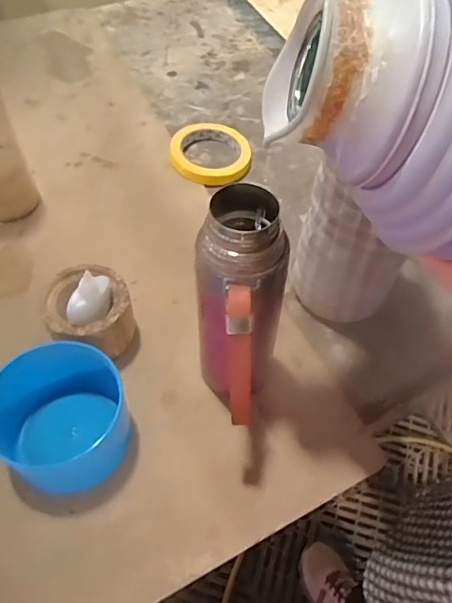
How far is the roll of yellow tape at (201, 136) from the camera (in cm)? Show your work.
Edge pixels: (169, 155), (252, 155)
Real span ≈ 10.8 cm
Apparent span = 252 − 169 = 83 px
Focal length ≈ 500 px
Distance = focal length × real span / apparent span = 500 × 10.8 / 83 = 65.1 cm
